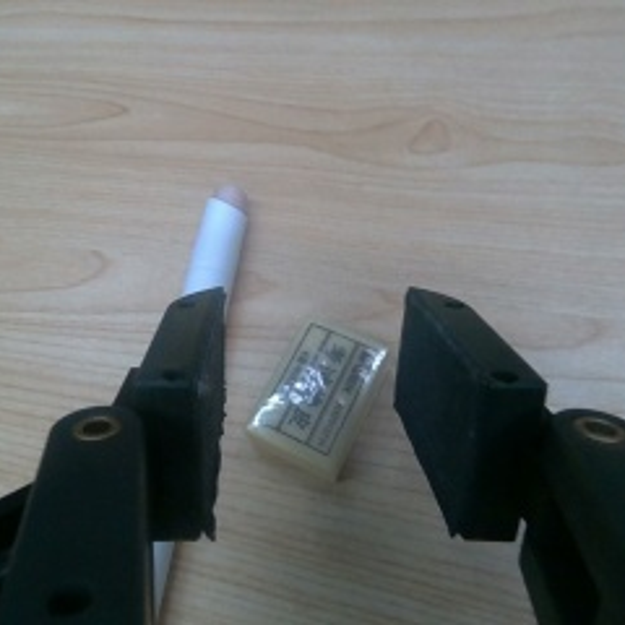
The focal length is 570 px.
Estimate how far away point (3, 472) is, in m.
0.14
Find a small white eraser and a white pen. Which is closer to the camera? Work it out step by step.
Small white eraser: at (319, 399), depth: about 12.7 cm
White pen: at (214, 256), depth: about 15.1 cm
Compare the depths: 12.7 < 15.1
Closer: small white eraser
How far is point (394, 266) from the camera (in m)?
0.15
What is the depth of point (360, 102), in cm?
18.5
